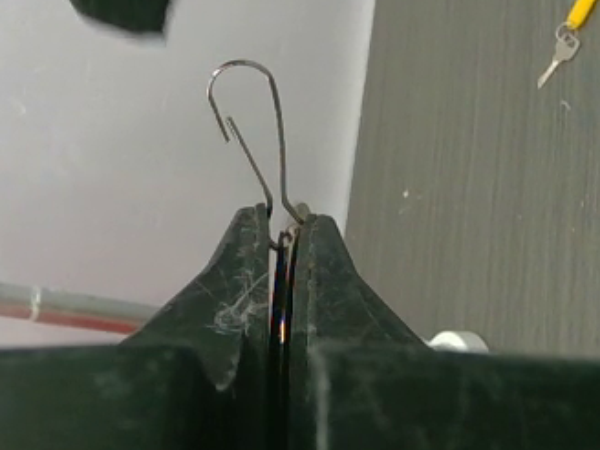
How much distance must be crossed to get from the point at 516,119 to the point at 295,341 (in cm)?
59.3

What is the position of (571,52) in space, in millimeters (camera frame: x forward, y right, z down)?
(592, 229, -146)

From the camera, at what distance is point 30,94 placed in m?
0.695

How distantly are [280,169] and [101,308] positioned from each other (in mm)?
400

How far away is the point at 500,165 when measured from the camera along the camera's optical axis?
2.109 feet

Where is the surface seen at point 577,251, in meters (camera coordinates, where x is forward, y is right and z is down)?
(0.557, 0.212, 0.019)

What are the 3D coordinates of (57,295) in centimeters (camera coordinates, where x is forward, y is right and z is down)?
(45.3, -15.2, 4.3)

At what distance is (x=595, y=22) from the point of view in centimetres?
57.5

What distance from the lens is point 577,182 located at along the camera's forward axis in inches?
22.32

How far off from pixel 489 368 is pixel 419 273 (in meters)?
0.685

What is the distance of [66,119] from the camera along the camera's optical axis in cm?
71.3

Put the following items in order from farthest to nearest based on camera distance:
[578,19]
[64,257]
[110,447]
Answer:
[64,257] > [578,19] > [110,447]

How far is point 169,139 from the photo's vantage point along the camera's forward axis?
767 mm

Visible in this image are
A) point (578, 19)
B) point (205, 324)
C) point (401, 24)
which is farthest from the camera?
point (401, 24)

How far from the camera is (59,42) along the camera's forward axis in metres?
0.708

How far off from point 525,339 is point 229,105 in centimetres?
40.6

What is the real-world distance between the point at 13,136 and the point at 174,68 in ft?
0.604

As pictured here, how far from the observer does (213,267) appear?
110 millimetres

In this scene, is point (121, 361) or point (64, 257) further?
point (64, 257)

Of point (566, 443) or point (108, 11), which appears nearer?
point (566, 443)

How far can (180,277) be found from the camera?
2.532 feet

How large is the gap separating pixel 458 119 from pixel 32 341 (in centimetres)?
46.7

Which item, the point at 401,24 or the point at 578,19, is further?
the point at 401,24
